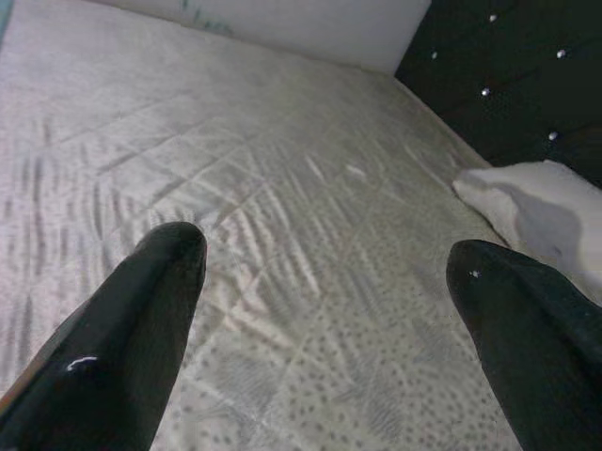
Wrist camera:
The spot at pixel (428, 398) appears at a camera distance of 18.9 inches.
In this image, the depth of the spot at pixel (374, 255) is roughly 25.7 inches.
The spot at pixel (14, 147) and the spot at pixel (310, 193) sit about 17.9 inches from each other.
The spot at pixel (52, 290) and the spot at pixel (368, 175) are 25.0 inches apart.
The spot at pixel (52, 290) lies at roughly 15.8 inches from the camera.
The spot at pixel (368, 175) is at a depth of 33.7 inches.
A string stretched from the spot at pixel (428, 398) to the spot at pixel (340, 278) would measure 7.8 inches.
The distance from the camera to the spot at pixel (310, 193) comes out to 28.2 inches.
